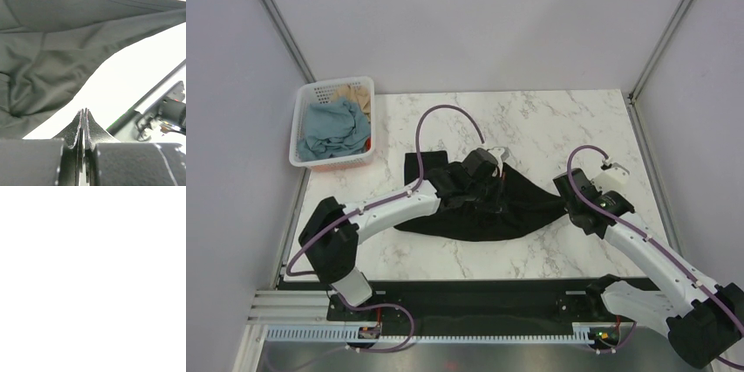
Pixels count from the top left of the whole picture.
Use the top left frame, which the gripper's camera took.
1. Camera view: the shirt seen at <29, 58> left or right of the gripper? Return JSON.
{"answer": "left"}
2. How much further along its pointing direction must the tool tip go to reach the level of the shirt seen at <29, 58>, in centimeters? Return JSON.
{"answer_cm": 11}
